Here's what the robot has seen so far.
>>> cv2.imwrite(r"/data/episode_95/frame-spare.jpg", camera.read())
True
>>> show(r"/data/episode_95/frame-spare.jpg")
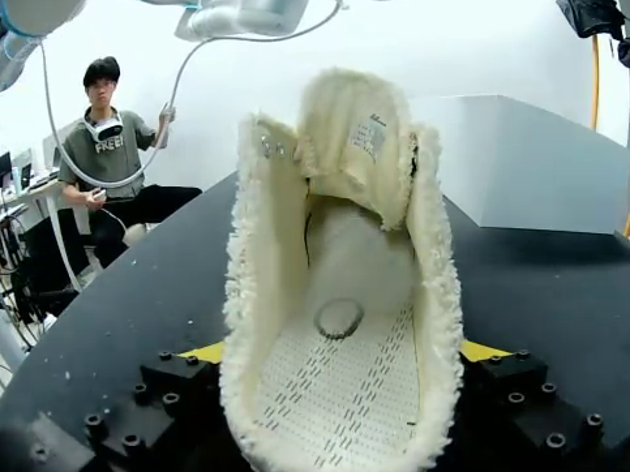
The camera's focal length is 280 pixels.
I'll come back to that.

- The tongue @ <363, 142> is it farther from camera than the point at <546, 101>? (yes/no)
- no
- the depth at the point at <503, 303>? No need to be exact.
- Estimated at 145 mm.
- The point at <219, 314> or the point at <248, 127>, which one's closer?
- The point at <248, 127> is the nearer one.
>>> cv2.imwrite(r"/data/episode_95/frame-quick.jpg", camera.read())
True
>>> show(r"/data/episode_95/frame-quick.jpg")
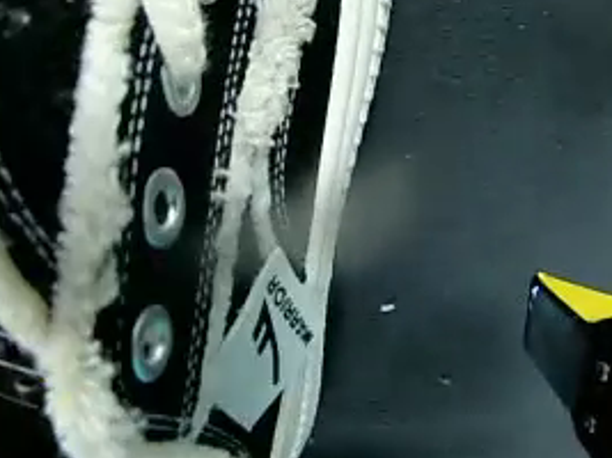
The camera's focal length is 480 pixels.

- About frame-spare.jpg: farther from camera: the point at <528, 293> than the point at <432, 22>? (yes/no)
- no
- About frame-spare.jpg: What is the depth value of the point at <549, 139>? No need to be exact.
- The point at <549, 139> sits about 199 mm away.
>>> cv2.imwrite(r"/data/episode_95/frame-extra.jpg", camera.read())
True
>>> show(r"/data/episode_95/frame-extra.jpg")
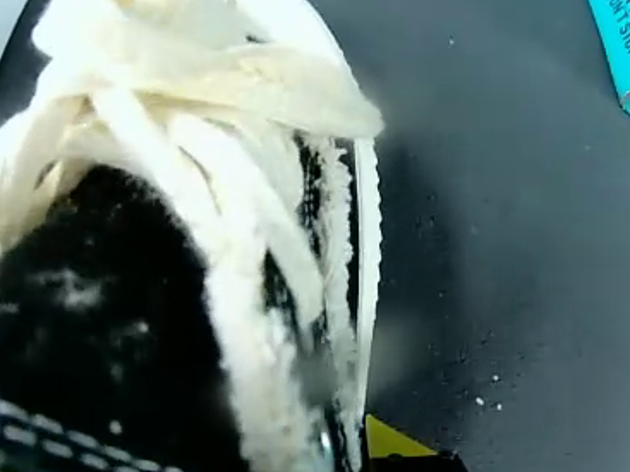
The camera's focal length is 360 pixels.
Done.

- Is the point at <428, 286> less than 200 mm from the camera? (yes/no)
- yes
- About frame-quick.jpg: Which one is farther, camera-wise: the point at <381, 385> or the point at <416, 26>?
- That's the point at <381, 385>.
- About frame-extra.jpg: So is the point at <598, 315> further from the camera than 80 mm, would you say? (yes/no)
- yes
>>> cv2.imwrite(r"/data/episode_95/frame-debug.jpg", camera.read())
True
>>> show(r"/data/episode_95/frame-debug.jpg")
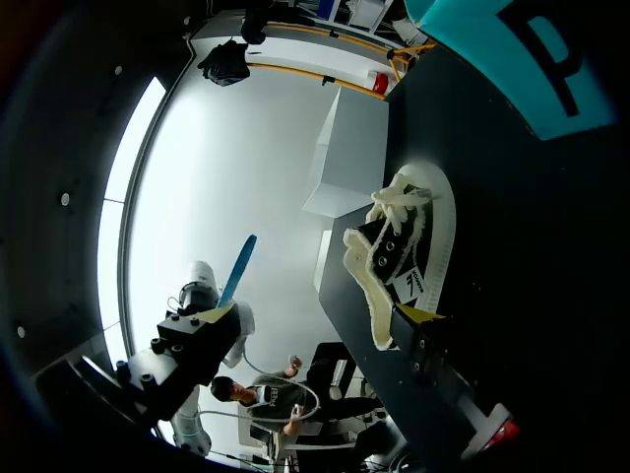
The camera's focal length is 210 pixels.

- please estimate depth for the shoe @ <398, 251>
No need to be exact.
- The shoe @ <398, 251> sits about 213 mm away.
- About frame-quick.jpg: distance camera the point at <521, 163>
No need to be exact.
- Maybe 130 mm.
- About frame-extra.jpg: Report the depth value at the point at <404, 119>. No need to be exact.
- Depth: 130 mm.
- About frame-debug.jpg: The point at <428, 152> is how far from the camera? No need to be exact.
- That's 284 mm.
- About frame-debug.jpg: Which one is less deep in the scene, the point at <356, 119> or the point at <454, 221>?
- The point at <454, 221> is closest.
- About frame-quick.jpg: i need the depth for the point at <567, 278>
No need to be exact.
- About 137 mm.
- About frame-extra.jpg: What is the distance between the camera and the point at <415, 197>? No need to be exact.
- Around 126 mm.
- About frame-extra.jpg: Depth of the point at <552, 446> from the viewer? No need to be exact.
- Roughly 111 mm from the viewpoint.
